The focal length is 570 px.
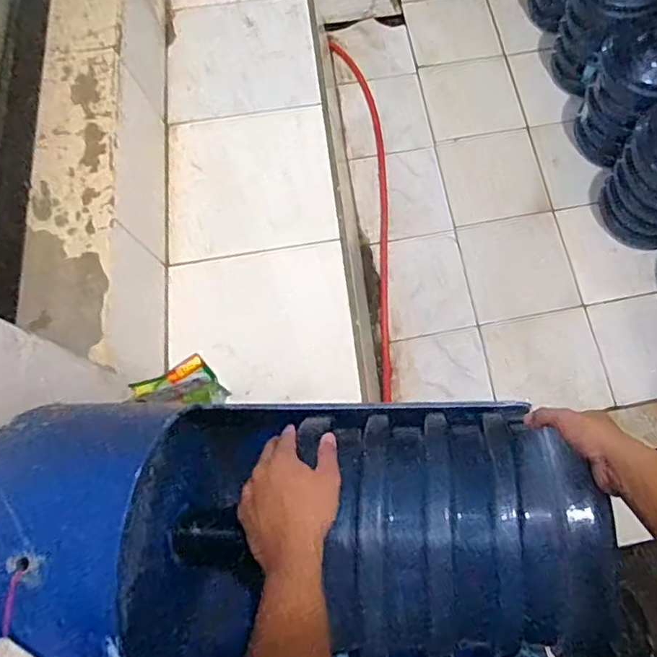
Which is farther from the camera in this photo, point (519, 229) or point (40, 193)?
point (519, 229)

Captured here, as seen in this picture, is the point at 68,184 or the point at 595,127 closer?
the point at 68,184

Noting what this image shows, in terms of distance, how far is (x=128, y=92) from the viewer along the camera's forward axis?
4.146 feet

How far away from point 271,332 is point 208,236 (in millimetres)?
289

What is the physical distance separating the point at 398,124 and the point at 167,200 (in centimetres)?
71.2

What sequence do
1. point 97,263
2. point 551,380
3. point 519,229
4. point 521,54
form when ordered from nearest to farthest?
point 97,263
point 551,380
point 519,229
point 521,54

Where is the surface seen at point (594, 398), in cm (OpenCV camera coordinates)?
(66.2, 17.5, 135.0)

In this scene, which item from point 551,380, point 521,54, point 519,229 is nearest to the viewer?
point 551,380

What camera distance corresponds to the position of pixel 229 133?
4.745 feet

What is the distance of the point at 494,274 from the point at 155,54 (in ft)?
3.430

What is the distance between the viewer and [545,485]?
1.938 ft

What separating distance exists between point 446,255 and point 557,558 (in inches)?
42.01

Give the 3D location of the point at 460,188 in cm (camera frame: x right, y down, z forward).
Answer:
(38.3, -40.7, 157.8)

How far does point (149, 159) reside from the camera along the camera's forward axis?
1.341 meters

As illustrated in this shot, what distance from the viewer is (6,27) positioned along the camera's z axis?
1.189 metres

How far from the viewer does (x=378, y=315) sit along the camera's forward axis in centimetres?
150.0

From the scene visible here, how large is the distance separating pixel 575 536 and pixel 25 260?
101.3 centimetres

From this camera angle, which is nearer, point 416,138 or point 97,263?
point 97,263

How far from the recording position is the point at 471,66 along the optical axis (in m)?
1.703

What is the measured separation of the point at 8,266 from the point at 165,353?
32.3cm

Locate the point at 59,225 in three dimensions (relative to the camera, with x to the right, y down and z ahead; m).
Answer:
(-0.485, -0.197, 1.132)

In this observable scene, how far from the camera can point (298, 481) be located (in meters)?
0.586

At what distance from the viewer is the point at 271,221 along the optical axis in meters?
1.359
